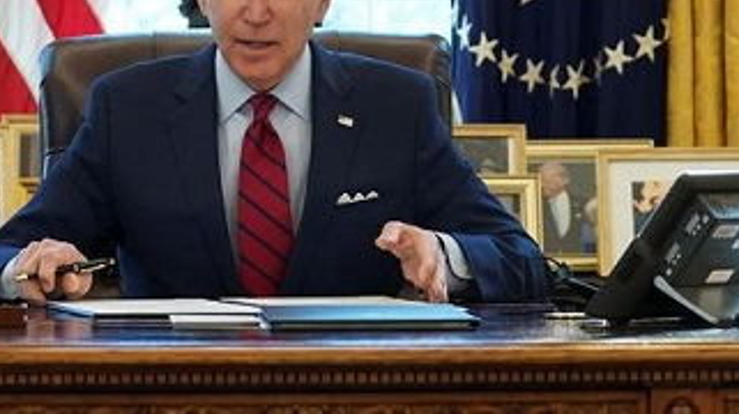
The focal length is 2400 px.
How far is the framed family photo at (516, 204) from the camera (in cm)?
520.3
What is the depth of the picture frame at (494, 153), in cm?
530.1
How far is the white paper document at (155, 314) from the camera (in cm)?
331.2
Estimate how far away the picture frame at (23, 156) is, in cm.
528.5
